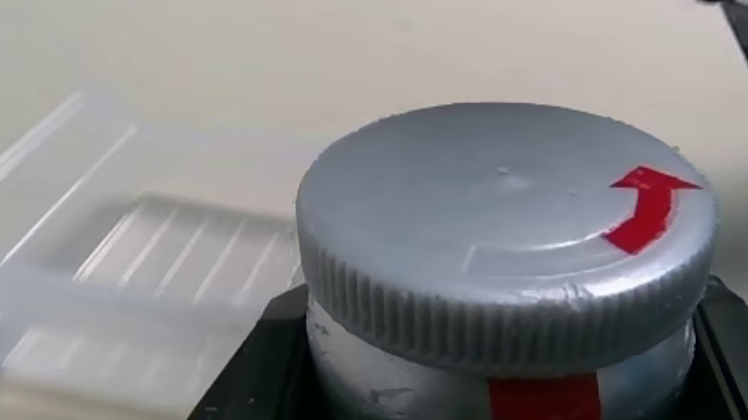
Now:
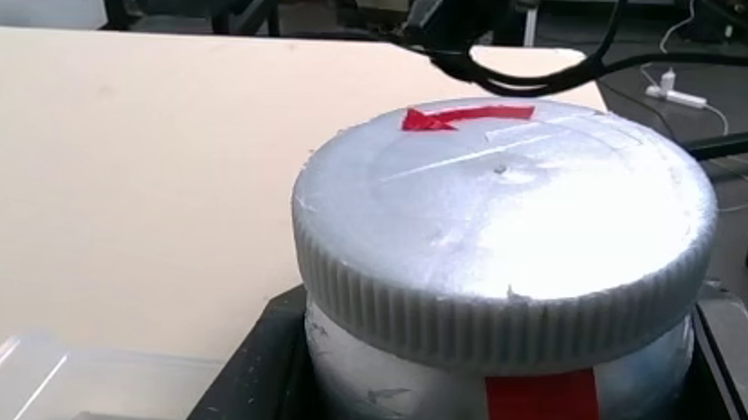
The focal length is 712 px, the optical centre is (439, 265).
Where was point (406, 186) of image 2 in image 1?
moved
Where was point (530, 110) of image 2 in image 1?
moved
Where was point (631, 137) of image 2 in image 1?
moved
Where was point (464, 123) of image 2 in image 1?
moved
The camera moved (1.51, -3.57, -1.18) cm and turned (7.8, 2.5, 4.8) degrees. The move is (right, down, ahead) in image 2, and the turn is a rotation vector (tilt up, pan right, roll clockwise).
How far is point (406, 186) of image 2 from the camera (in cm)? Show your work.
Match in image 1: it moved, so can't triangulate
Depth ≈ 9.1 cm
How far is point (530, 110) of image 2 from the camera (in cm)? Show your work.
Match in image 1: it moved, so can't triangulate
Depth ≈ 11.0 cm
